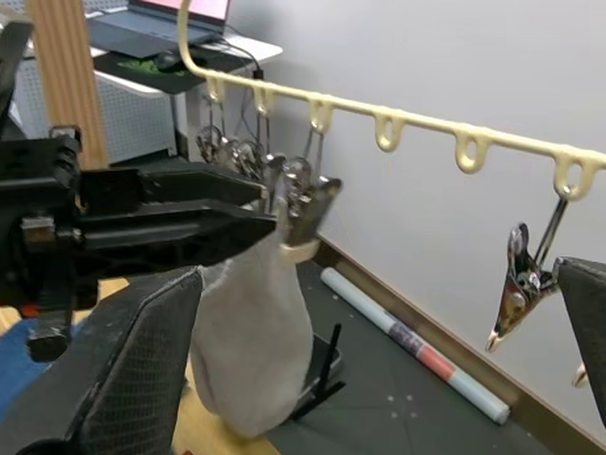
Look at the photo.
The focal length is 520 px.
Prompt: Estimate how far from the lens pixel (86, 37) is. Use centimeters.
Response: 50.8 centimeters

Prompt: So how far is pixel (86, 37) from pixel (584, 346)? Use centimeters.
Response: 53.3 centimeters

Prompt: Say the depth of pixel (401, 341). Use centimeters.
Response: 123.8 centimeters

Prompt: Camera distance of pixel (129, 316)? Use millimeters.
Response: 77 millimeters

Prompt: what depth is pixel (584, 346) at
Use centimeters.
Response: 9.4 centimeters

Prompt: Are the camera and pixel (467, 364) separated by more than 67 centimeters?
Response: yes

